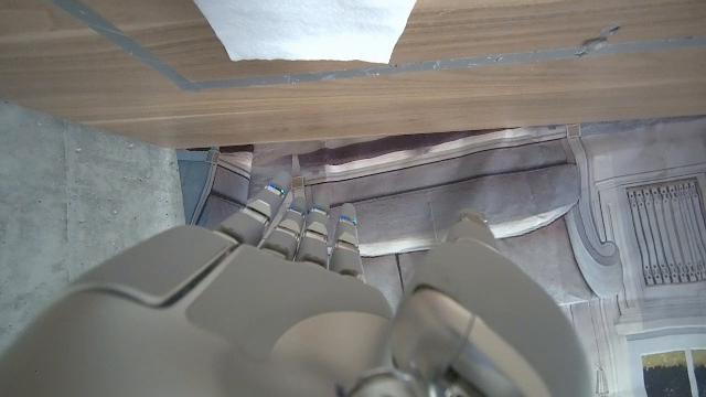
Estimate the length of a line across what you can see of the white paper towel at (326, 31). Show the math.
Real size ≈ 15.1 cm
Opposite edges: (215, 31), (402, 31)
Size in the image = 402 − 215 = 187 px
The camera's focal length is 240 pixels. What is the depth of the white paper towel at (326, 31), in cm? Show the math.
Depth = focal length × real size / size in the image = 240 × 15.1 / 187 = 19.4 cm
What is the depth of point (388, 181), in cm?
56.9
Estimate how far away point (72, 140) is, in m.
0.37
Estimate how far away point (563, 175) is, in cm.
52.2
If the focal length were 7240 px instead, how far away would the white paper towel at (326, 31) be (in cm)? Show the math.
Depth = focal length × real size / size in the image = 7240 × 15.1 / 187 = 584.6 cm
